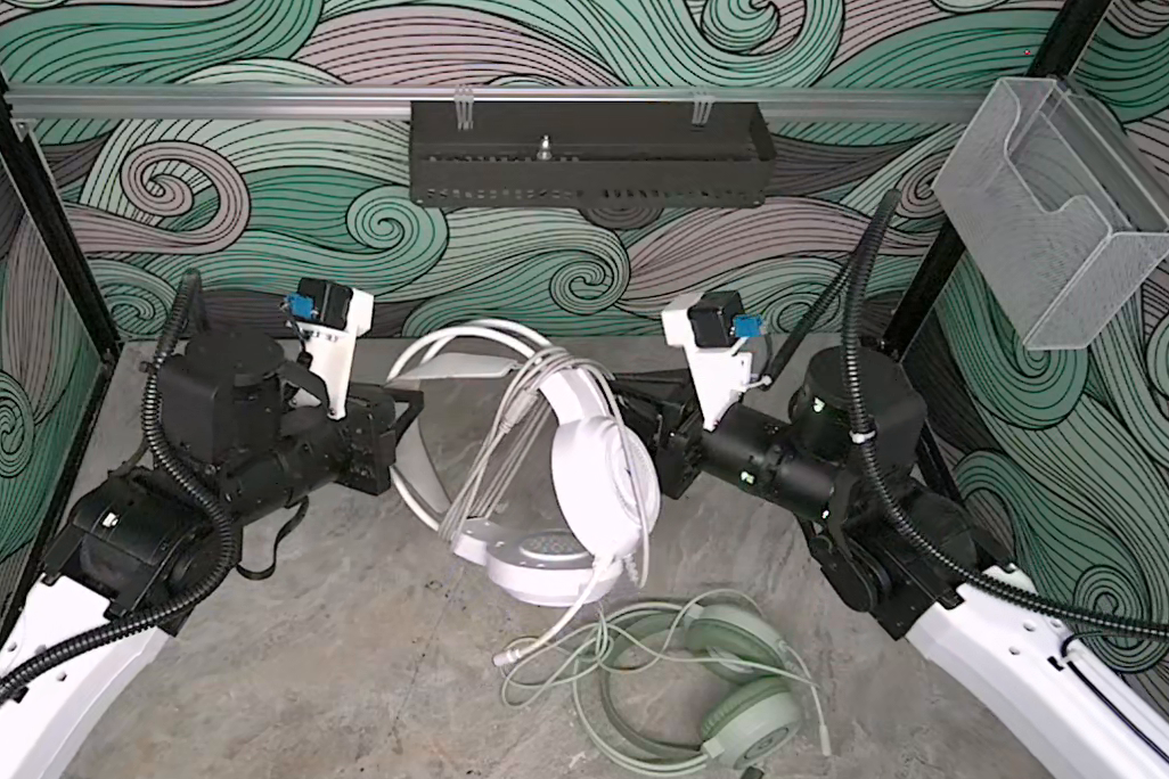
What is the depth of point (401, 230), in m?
1.157
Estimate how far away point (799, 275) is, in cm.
121.2
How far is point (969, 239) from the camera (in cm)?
97.2
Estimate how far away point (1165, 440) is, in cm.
81.7
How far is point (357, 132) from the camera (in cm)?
103.9
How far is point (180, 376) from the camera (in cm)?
45.9
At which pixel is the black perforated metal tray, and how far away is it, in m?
(603, 160), 0.977 m
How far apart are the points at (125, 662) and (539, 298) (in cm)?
90.1
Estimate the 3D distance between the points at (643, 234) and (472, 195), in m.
0.259
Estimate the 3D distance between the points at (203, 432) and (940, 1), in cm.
93.0
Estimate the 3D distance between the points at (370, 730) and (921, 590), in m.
0.583
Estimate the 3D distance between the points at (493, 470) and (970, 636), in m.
0.303
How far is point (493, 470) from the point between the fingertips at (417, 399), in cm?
11.0
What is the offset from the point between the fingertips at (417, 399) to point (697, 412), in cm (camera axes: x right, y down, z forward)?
20.2, 1.1, -8.2
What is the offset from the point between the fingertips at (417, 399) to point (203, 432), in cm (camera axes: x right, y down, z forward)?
-10.8, 2.1, -20.2
